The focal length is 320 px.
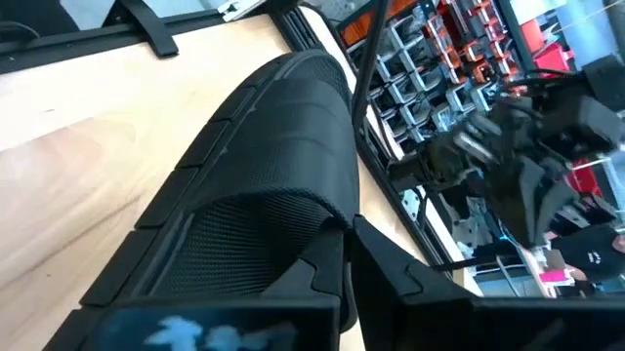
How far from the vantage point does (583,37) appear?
3228 mm

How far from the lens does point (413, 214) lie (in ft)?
1.923

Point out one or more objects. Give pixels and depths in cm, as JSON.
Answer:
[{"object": "held slide", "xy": [265, 185], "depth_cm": 9.5}]

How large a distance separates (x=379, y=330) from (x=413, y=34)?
2.036 meters

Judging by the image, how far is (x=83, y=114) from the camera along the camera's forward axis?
22.9 cm

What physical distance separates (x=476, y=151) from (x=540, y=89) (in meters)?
0.127

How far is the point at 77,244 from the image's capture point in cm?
20.1

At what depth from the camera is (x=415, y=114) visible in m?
2.040

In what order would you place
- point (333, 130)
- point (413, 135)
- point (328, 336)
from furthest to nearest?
point (413, 135), point (333, 130), point (328, 336)

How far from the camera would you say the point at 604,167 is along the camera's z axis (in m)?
3.654

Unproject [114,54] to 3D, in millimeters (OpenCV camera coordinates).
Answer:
(-167, -102, 264)

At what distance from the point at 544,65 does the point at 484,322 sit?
2088mm

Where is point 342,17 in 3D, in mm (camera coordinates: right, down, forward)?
(201, -1117, 2220)

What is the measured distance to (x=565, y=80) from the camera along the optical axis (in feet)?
1.115

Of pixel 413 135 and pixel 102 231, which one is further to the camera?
pixel 413 135

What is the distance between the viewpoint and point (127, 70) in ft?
0.878

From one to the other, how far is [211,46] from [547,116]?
365 millimetres

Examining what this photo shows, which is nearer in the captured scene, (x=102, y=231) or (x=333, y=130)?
(x=333, y=130)
